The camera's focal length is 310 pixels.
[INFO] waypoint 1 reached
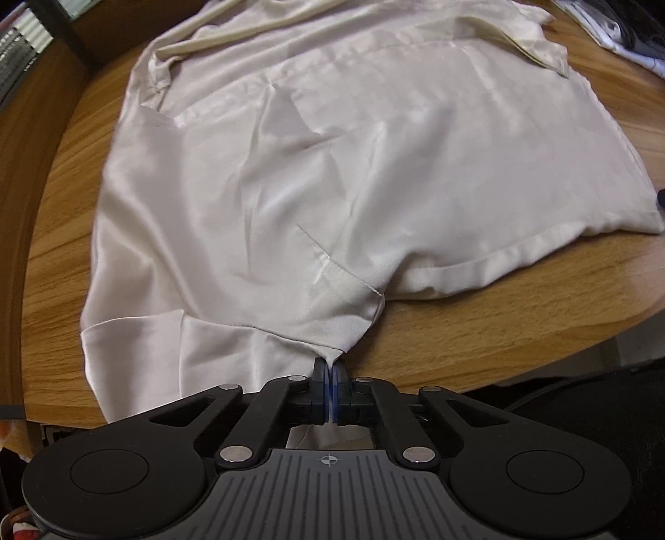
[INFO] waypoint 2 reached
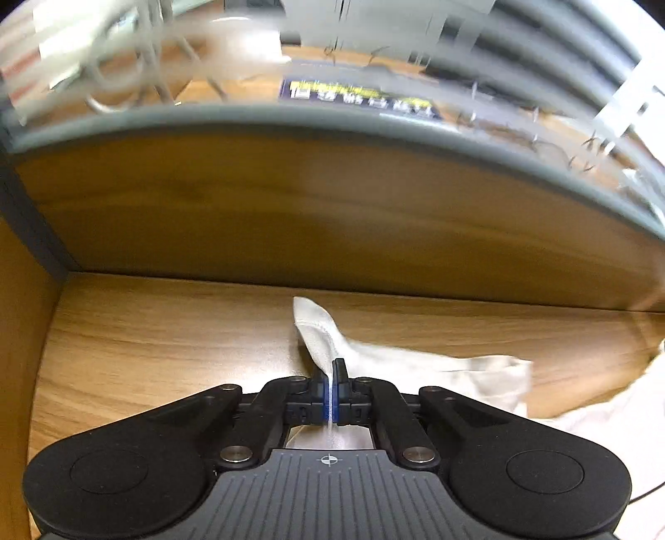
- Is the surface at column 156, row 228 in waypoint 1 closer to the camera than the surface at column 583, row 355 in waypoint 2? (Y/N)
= Y
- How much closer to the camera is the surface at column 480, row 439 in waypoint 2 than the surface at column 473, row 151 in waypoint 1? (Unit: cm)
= 11.6
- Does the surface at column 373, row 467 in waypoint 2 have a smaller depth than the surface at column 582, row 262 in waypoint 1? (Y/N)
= Y
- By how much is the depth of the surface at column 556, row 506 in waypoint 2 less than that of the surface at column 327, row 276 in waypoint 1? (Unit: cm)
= 12.6
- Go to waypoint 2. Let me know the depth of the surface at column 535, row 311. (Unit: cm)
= 22.8
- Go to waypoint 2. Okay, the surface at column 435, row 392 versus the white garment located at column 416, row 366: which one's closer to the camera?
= surface at column 435, row 392
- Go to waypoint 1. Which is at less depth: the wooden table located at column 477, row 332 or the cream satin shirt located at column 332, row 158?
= wooden table
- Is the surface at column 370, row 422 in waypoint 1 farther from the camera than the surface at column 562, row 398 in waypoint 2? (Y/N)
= N
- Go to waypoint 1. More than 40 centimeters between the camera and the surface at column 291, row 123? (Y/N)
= N
